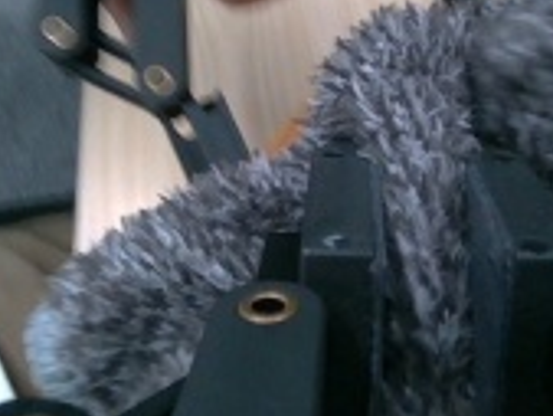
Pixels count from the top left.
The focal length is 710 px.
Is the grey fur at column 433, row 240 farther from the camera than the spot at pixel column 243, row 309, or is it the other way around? the grey fur at column 433, row 240
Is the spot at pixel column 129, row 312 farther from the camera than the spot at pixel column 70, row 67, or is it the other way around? the spot at pixel column 70, row 67
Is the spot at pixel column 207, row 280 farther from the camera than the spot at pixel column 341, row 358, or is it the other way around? the spot at pixel column 207, row 280
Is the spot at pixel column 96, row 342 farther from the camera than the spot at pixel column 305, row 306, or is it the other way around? the spot at pixel column 96, row 342
